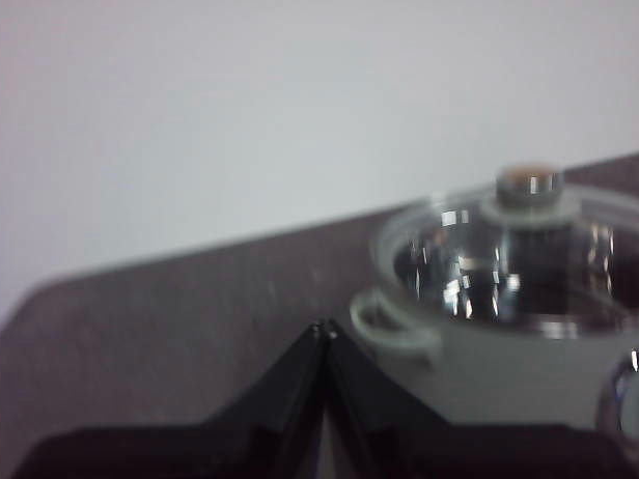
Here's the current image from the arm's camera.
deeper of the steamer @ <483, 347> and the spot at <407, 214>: The spot at <407, 214>.
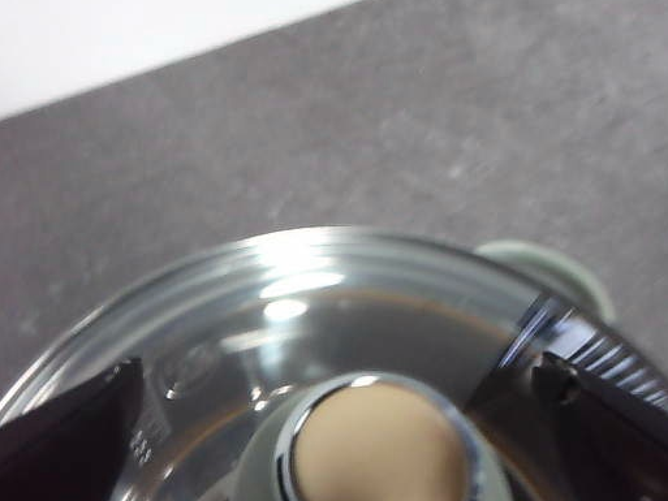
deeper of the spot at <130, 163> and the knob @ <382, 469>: The spot at <130, 163>.
